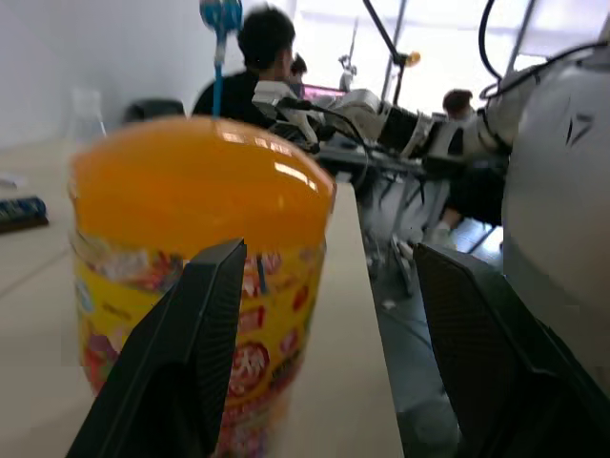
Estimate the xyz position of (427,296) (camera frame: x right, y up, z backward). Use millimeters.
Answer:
(33, -17, -98)

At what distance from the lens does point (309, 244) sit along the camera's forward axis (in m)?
0.17

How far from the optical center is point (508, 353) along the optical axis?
0.203 feet

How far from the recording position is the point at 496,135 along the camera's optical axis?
42.5 cm

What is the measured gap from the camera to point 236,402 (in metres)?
0.18

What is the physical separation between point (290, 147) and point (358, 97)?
325 millimetres

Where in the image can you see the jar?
(191, 200)

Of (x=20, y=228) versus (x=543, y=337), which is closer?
(x=543, y=337)

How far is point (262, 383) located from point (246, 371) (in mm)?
14

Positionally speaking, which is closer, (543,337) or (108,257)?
(543,337)

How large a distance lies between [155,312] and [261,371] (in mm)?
123

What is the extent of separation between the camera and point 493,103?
0.41 meters

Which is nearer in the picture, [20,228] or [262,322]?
[262,322]

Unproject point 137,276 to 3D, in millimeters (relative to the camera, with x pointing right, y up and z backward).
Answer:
(-66, -18, -150)

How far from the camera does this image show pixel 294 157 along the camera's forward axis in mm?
182

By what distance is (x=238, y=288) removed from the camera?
95mm

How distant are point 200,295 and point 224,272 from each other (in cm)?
1.1

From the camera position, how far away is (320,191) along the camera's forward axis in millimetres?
178
